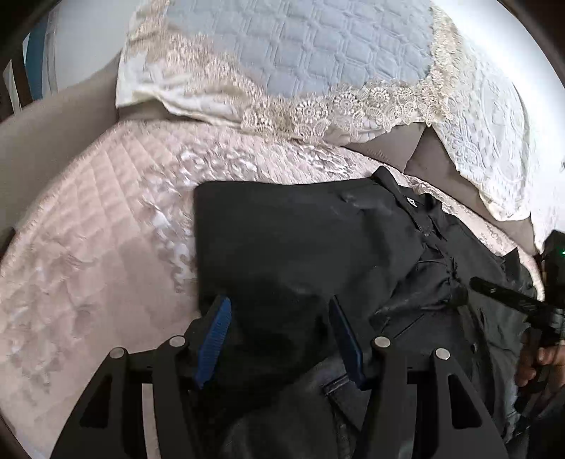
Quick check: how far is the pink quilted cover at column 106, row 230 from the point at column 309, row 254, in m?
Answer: About 0.187 m
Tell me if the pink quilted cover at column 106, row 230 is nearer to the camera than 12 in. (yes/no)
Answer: Yes
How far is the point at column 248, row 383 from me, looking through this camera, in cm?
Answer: About 9.8 cm
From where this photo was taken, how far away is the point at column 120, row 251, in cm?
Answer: About 14.7 cm
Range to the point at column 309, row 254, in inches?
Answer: About 7.1 in
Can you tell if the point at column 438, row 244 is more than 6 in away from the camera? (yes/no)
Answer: Yes
